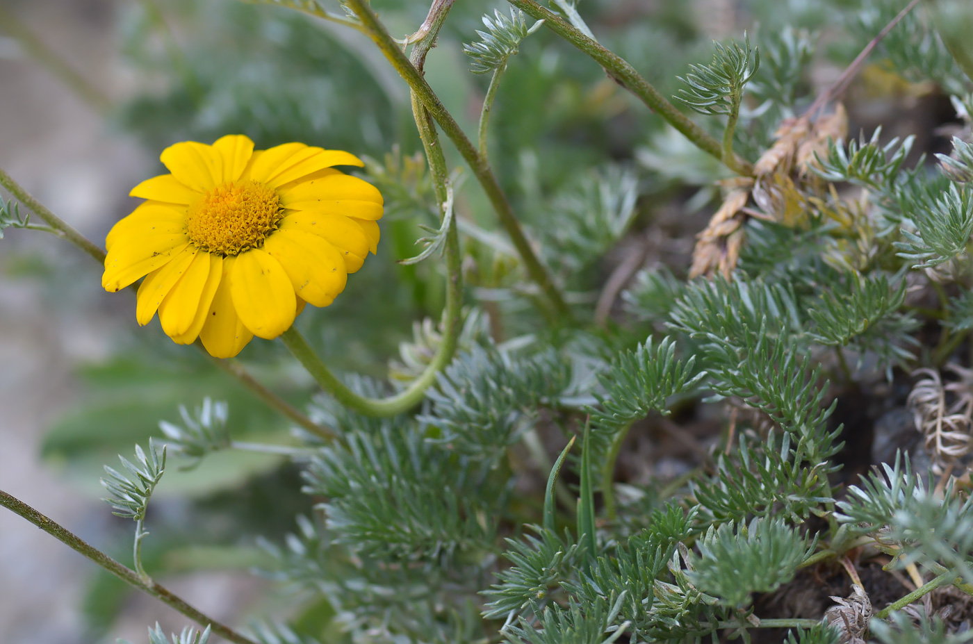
**So how far away from us is the dried plant debris located at (769, 191) in this picture (centimeters)? Format: JSON**
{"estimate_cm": 12}

**Tell me which of the point at (876, 395) and the yellow disc floret located at (233, 217) is more distant from the lens. Format: JSON**
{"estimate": "point at (876, 395)"}

**What's the depth to the green grass blade located at (586, 495) (centimeters)? Format: JSON**
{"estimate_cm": 12}

**Looking at this photo, what's the depth of the yellow flower located at (241, 238) (centimeters)? Format: JSON**
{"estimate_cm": 11}

**The point at (186, 292) — depth (centimeters)? Format: JSON**
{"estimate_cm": 11}

**Distance, the yellow disc floret located at (233, 217) to the dried plant debris located at (769, 191) (centimeters)? Format: JSON**
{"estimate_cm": 7}

**Give me the depth of the point at (547, 554). Report lengths in centimeters. Format: JSON**
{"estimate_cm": 11}

